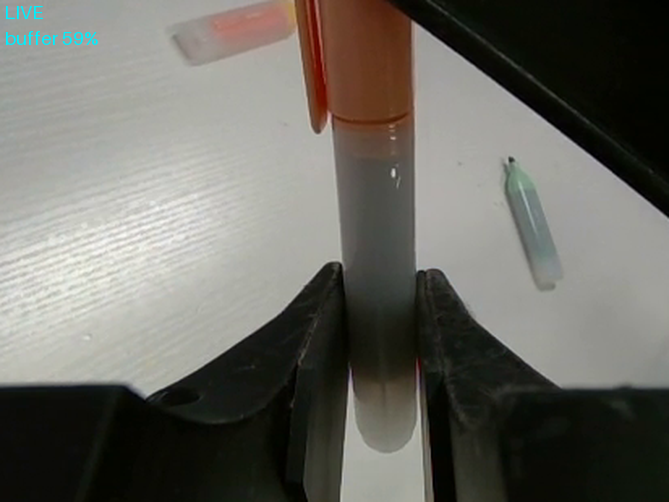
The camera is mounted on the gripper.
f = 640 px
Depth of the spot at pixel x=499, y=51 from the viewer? The depth is 0.083 m.
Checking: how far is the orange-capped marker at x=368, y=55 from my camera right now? 0.096 m.
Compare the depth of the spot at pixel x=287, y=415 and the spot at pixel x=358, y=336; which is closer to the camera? Going with the spot at pixel x=287, y=415.
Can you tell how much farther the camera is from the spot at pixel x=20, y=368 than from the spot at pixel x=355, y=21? Just about 0.187 m.
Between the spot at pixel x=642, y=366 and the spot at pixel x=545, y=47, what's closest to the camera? The spot at pixel x=545, y=47.
